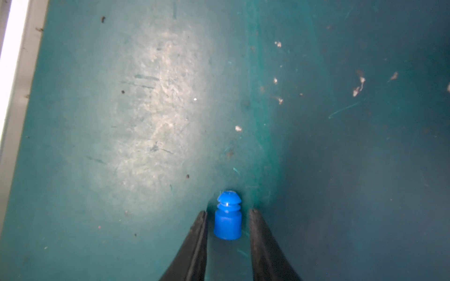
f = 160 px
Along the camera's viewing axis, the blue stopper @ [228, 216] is 9.0 cm out.
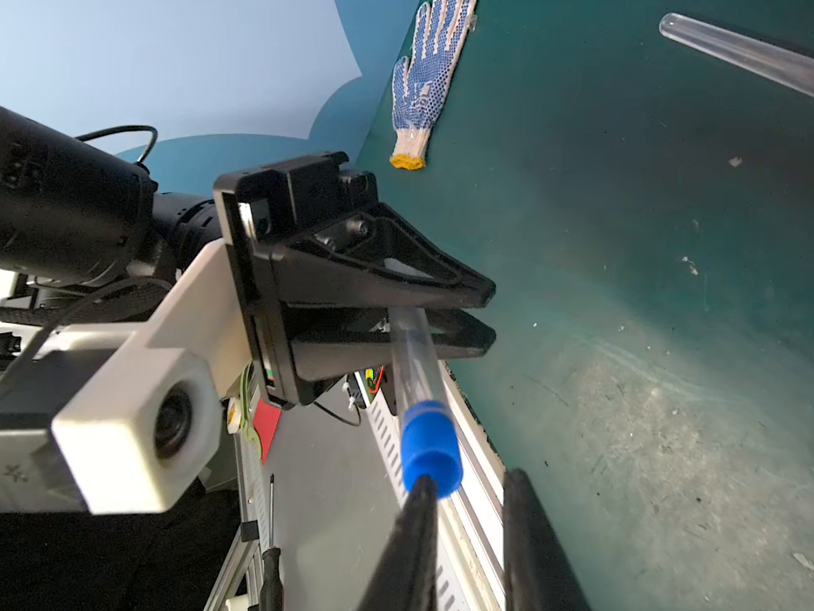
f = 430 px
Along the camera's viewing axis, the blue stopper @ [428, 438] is 10.1 cm out.
